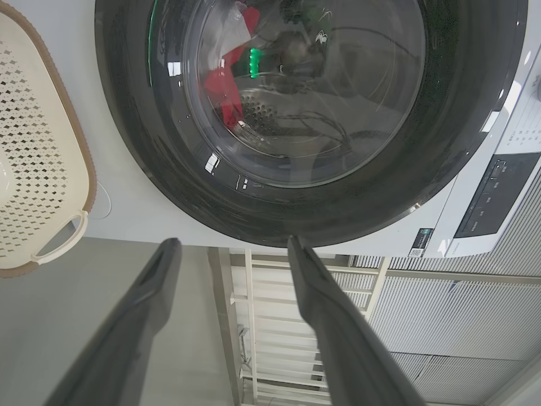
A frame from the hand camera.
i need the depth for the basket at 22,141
392 millimetres

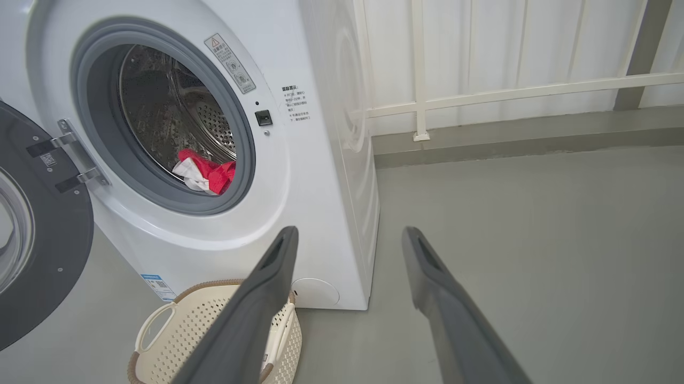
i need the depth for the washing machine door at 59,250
461 millimetres

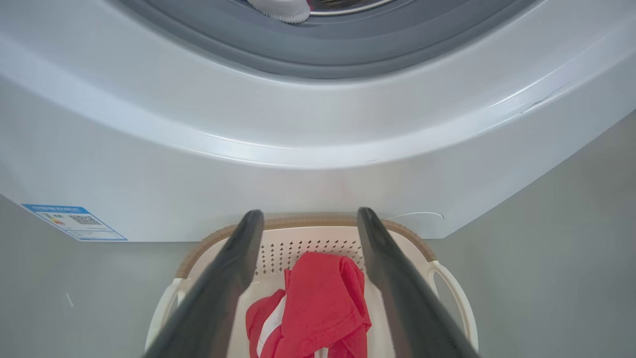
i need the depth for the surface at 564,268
534 millimetres

